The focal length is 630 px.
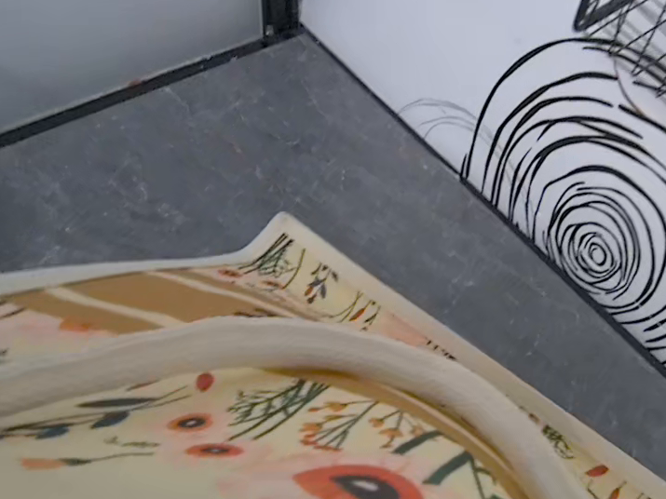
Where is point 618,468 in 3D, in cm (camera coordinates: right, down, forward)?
(21.8, 15.8, 43.7)

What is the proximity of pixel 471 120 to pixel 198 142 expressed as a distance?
0.814 ft

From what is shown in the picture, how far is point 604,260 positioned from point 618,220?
4.2 cm

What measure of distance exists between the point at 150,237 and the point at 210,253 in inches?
1.82

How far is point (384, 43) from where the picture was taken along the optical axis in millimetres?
656

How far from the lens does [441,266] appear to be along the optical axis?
0.54 meters

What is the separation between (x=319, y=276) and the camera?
0.53 meters

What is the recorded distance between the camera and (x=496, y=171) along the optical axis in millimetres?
596

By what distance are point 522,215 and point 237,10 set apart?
1.221 ft

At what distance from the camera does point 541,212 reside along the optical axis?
569 mm

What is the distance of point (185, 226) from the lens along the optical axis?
552 mm

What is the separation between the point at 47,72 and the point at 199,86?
127 millimetres

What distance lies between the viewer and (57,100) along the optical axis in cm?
67.4

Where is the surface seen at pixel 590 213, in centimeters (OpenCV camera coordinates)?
(23.0, -3.1, 52.4)

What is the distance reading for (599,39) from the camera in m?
0.46

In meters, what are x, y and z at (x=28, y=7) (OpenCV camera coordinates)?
(-0.240, -0.185, 0.610)

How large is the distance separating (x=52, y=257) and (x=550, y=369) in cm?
38.9

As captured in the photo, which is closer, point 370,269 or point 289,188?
point 370,269

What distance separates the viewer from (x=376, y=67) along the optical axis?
2.229ft
